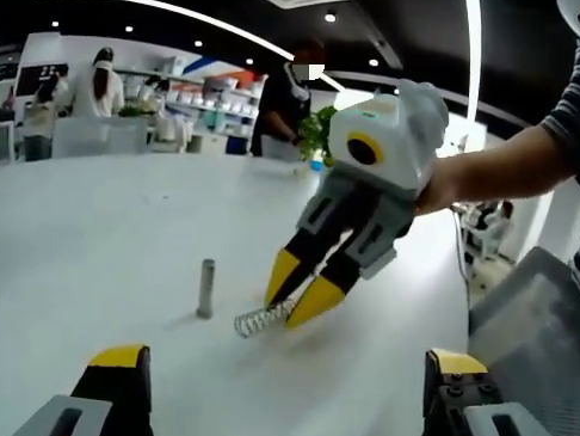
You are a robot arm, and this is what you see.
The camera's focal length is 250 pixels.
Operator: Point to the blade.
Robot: I'd need a view that shows the blade, and this one doesn't.
